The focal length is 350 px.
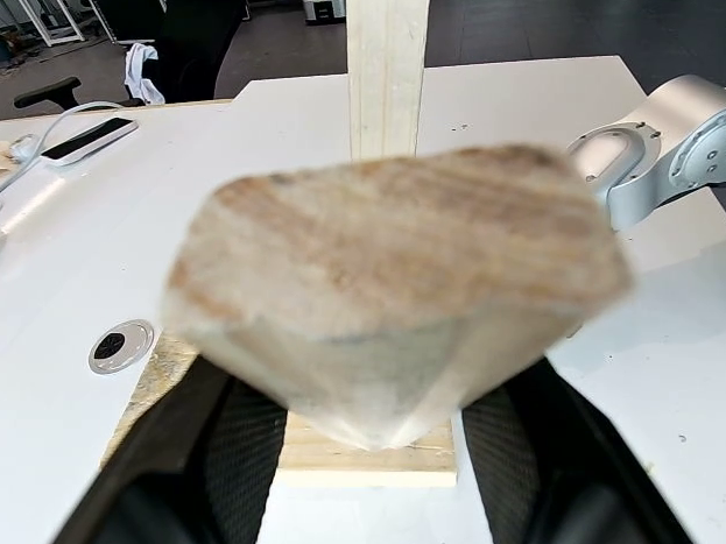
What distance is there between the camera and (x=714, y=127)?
0.652 ft

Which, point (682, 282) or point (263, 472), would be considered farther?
point (682, 282)

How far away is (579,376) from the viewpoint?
0.243m

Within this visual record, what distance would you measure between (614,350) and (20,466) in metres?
0.447

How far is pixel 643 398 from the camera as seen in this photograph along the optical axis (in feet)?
0.745

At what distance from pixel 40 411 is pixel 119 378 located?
0.065 m

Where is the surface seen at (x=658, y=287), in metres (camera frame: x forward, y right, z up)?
(0.285, 0.243, -0.013)

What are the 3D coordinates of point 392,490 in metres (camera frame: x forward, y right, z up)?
(0.208, 0.018, -0.134)

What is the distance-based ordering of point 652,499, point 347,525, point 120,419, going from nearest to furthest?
point 652,499 → point 347,525 → point 120,419

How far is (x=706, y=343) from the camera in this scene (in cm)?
24.7

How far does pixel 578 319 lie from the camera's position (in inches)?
2.37

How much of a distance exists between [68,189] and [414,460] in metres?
0.620

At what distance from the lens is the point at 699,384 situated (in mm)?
228

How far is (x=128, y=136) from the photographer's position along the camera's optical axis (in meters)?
0.640

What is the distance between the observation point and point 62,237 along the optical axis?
0.453 metres

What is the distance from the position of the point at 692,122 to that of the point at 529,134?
292 millimetres

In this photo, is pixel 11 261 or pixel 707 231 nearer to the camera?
pixel 707 231

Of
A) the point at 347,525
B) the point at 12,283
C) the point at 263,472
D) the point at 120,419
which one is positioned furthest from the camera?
the point at 12,283

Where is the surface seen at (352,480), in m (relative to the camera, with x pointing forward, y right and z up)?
(0.208, -0.006, -0.128)

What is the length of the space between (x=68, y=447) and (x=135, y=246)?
0.231 meters

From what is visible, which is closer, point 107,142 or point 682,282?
point 682,282

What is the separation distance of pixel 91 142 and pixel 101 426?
1.811ft

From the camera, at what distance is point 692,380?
0.231 metres
